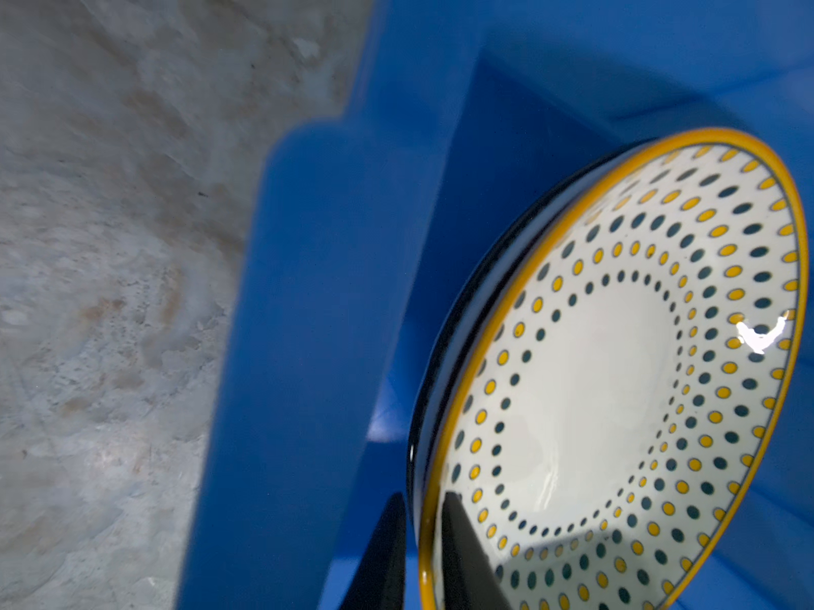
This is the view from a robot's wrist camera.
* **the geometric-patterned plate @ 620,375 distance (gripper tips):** 11.1 centimeters.
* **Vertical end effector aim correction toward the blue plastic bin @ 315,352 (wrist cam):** Up.
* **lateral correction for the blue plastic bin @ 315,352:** Left.
